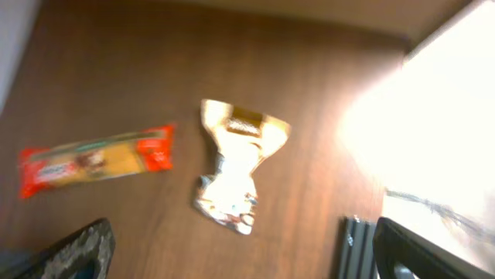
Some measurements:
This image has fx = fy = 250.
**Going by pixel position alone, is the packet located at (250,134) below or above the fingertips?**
Above

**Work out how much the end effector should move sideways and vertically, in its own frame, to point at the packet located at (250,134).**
Right: 6 millimetres, down: 105 millimetres

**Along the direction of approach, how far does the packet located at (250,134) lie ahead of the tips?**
About 333 millimetres

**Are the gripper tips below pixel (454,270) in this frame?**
No

